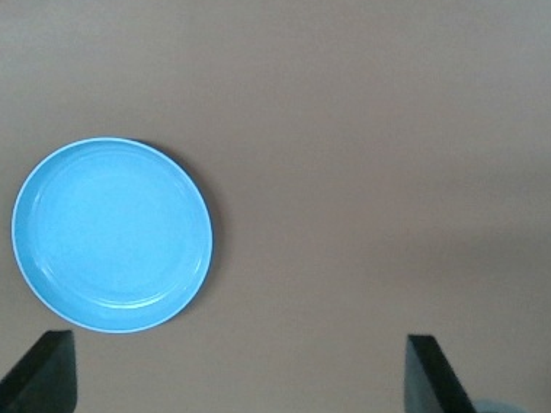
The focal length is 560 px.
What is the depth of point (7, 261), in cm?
57.8
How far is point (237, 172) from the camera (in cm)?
55.6
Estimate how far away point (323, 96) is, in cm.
54.3
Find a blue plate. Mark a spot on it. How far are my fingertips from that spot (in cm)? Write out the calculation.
Where the fingertips would meet: pixel (245, 348), depth ≈ 16.4 cm
Blue plate: pixel (112, 221), depth ≈ 56.5 cm
Ahead = object depth - fingertip depth = 56.5 - 16.4 = 40.1 cm
Right of the fingertips ≈ -16.0 cm
Down from the fingertips ≈ 1.9 cm
Distance = √(ahead² + right² + down²) = √(40.1² + (-16.0)² + 1.9²) = 43.2 cm
